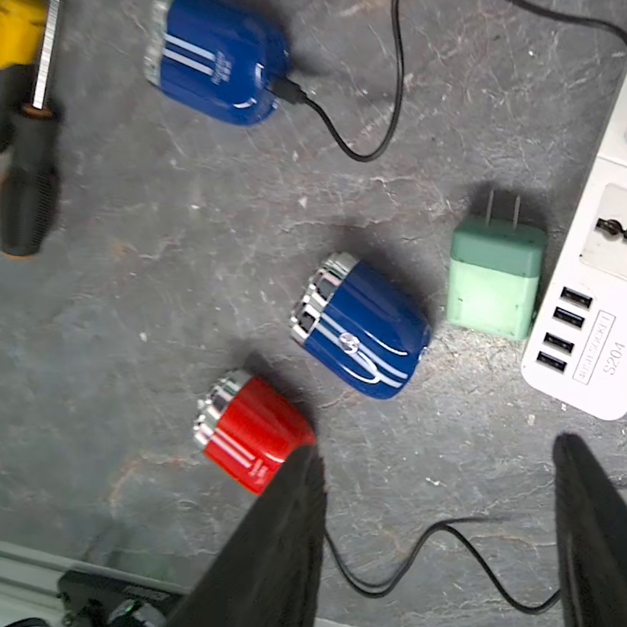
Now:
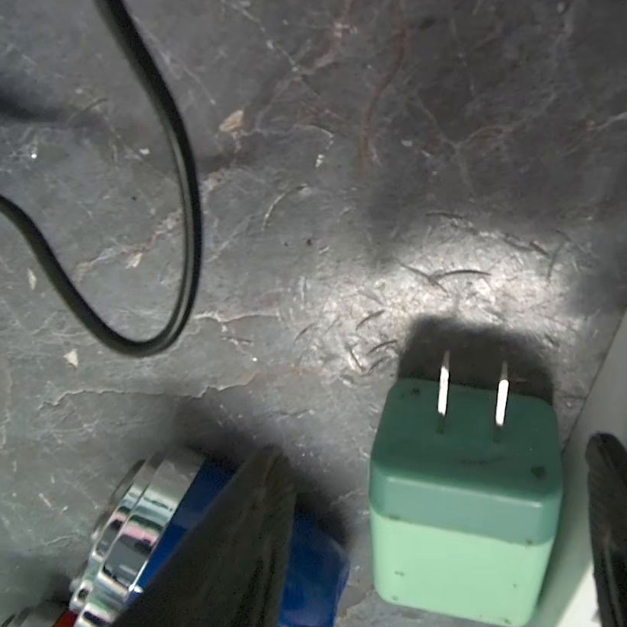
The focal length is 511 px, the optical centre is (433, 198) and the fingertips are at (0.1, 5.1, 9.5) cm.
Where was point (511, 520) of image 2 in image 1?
[517, 262]
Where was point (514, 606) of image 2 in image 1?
[515, 322]
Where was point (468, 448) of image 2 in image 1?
[499, 232]
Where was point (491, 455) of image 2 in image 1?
[510, 235]
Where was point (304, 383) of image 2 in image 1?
[420, 219]
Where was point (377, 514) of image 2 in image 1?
[453, 260]
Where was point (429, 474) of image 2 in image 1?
[480, 237]
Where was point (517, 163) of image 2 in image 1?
[532, 102]
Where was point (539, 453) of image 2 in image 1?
[533, 236]
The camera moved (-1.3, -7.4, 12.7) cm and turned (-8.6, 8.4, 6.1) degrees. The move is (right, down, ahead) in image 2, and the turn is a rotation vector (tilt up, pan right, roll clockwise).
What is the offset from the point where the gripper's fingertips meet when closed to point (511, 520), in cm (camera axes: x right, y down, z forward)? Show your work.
Same point in image 1: (517, 262)
Lens distortion: small
Corrected for the turn = (517, 262) rotated by (8.6, -8.4, -6.1) degrees = (443, 179)
Parallax in y = 179 − 520 = -341 px
Pixels from centre = 179 − 198 = -19 px
Depth = (focal length × move down − pixels from centre × move ahead) / parallax = (511 × (-7.4) − (-19) × 12.7) / (-341) = (-3781.4 − (-241.3)) / (-341) = -3540.1 / (-341) = 10.4 cm
Right of the camera ≈ 1.6 cm
Down from the camera ≈ 6.1 cm
Offset = (right, down, depth) − fingertips = (1.6, 6.1, 10.4) − (0.1, 5.1, 9.5) = (1.5, 1.0, 0.9) cm
Would the fingertips close on that exact spot? maybe
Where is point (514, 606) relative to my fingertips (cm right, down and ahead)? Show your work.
Same point in image 1: (515, 322)
Lens distortion: small
Corrected for the turn = (515, 322) rotated by (8.6, -8.4, -6.1) degrees = (447, 237)
Parallax in y = 237 − 606 = -369 px
Pixels from centre = 237 − 198 = 39 px
Depth = (focal length × move down − pixels from centre × move ahead) / parallax = (511 × (-7.4) − 39 × 12.7) / (-369) = (-3781.4 − 495.3) / (-369) = -4276.7 / (-369) = 11.6 cm
Right of the camera ≈ 1.8 cm
Down from the camera ≈ 8.7 cm
Offset = (right, down, depth) − fingertips = (1.8, 8.7, 11.6) − (0.1, 5.1, 9.5) = (1.7, 3.6, 2.1) cm
Would the fingertips close on that exact spot? no
